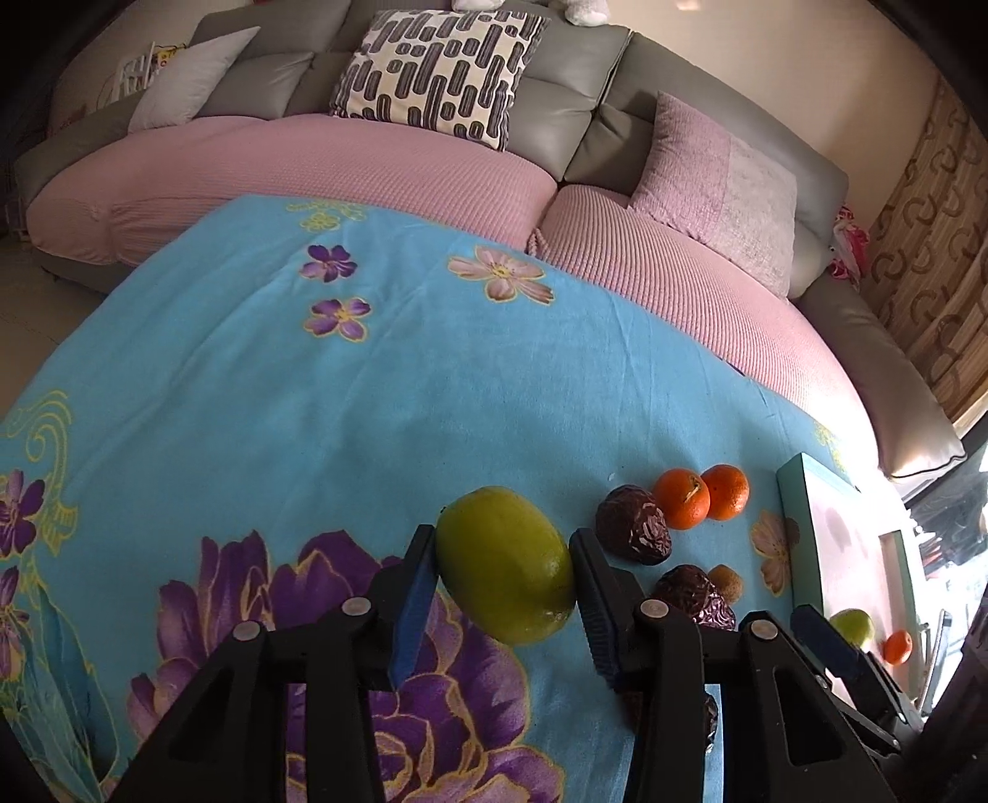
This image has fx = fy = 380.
Compare the blue flowered cloth with the green fruit: which one is closer to the camera? Format: JSON

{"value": "green fruit"}

Compared to 87mm, is the green fruit wider? Format: JSON

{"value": false}

please estimate depth for the tray
(in mm) Format: JSON

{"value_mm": 223}

Tell me the distance between the tray located at x=797, y=513 and the green fruit located at x=504, y=566. (in mm) Format: JSON

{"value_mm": 262}

